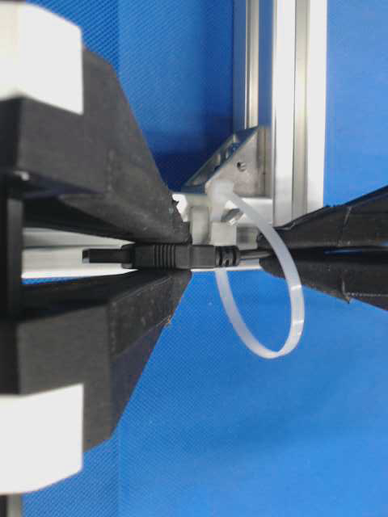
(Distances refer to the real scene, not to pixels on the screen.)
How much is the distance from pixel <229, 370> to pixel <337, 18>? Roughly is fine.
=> The estimated distance from pixel <337, 18> to pixel <229, 370> is 7 inches.
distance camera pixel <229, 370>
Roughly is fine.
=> Along the camera's viewing axis, pixel <229, 370> is 9 inches out.
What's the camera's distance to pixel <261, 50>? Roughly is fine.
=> The range from the camera to pixel <261, 50> is 8 inches.
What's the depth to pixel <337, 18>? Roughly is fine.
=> From where the picture was taken, pixel <337, 18> is about 10 inches away.
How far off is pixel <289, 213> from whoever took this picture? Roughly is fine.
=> The distance from the camera to pixel <289, 213> is 8 inches.
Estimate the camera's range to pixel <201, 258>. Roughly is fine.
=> Measured from the camera, pixel <201, 258> is 6 inches away.
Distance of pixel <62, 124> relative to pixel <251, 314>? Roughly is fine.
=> The estimated distance from pixel <62, 124> to pixel <251, 314> is 7 inches.
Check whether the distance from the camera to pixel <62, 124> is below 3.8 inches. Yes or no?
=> yes
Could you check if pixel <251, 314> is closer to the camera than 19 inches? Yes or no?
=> yes
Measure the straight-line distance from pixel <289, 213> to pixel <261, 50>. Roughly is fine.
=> The actual distance between pixel <289, 213> and pixel <261, 50> is close to 3 inches.
